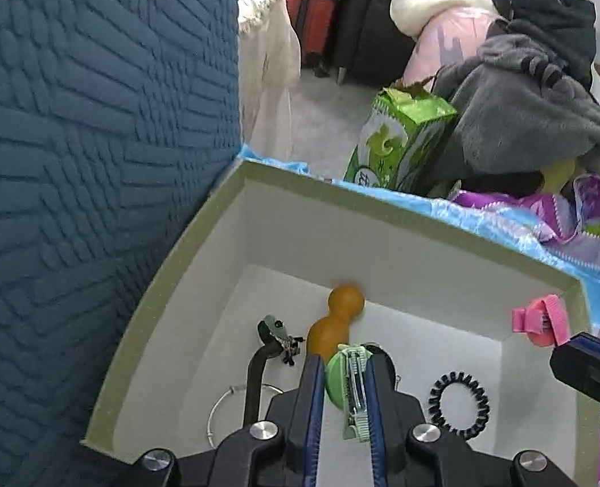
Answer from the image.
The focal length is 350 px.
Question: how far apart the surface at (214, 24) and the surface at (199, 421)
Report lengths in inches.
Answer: 10.7 in.

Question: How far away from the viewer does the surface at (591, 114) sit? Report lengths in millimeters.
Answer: 448 mm.

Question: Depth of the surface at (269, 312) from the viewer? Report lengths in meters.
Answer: 0.262 m.

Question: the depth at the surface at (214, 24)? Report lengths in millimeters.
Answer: 209 mm.

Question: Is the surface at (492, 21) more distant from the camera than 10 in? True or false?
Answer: True.

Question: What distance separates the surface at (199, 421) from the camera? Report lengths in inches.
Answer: 8.0 in.

